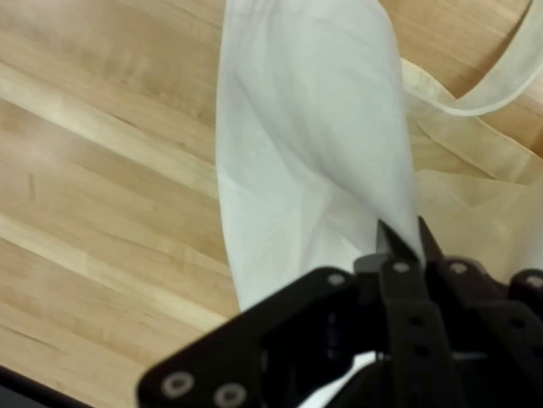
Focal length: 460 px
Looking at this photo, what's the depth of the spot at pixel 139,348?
Roughly 18.0 in from the viewpoint.
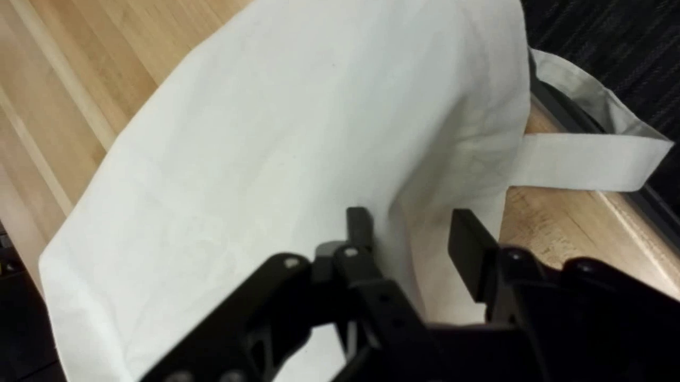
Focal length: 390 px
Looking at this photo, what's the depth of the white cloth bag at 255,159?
Roughly 9.3 in from the viewpoint.
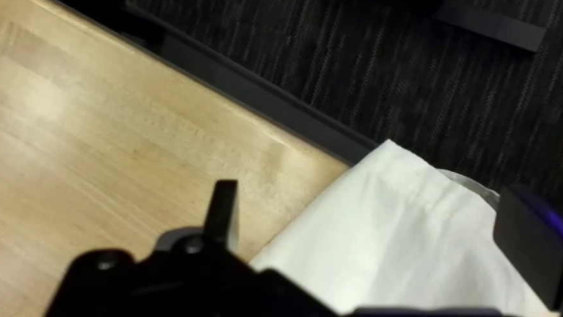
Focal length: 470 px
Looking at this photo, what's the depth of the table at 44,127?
Roughly 14.2 in from the viewpoint.
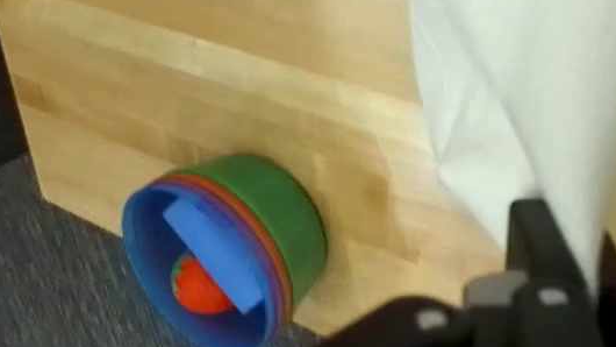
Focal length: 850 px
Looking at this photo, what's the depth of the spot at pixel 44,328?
Roughly 143.4 in from the viewpoint.
